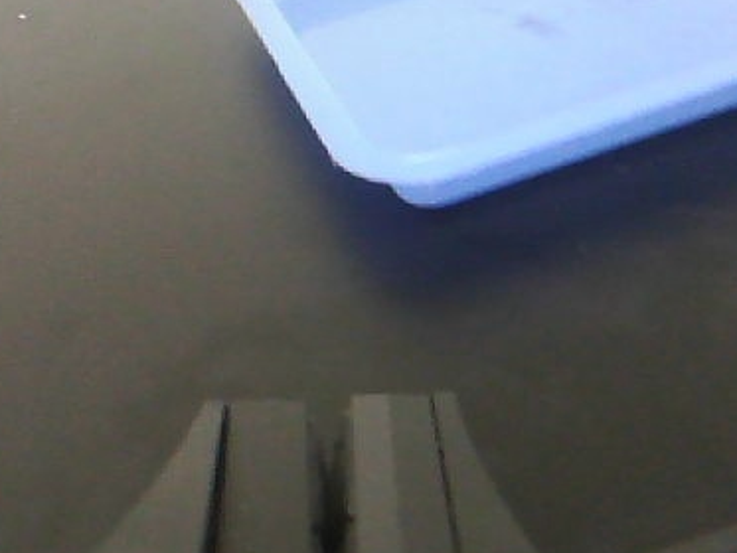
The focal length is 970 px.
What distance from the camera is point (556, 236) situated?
33.0cm

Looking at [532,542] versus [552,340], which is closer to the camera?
[532,542]

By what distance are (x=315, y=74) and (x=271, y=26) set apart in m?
0.05

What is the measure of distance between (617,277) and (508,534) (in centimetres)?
23.3

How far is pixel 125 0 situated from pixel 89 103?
0.11 metres

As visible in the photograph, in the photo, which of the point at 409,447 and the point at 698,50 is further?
the point at 698,50

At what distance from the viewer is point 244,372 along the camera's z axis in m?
0.30

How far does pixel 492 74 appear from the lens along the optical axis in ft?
1.36

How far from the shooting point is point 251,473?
0.325 feet

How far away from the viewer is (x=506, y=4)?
1.513 feet

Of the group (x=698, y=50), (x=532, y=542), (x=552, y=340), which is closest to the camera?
(x=532, y=542)

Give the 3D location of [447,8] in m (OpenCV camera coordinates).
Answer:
(0.038, -0.129, 0.466)

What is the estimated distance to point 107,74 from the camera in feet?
1.56

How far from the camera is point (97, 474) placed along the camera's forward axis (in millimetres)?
284

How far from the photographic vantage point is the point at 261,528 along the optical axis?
0.301 feet

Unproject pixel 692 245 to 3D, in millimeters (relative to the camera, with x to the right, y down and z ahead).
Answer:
(103, -10, 317)

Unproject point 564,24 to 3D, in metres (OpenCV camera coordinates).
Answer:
(0.089, -0.114, 0.439)

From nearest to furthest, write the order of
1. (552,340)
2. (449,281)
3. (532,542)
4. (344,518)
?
(344,518), (532,542), (552,340), (449,281)

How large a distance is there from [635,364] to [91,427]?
162 mm

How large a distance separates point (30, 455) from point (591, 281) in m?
0.18

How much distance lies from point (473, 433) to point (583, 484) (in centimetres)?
3.3

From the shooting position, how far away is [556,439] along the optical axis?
0.27 metres
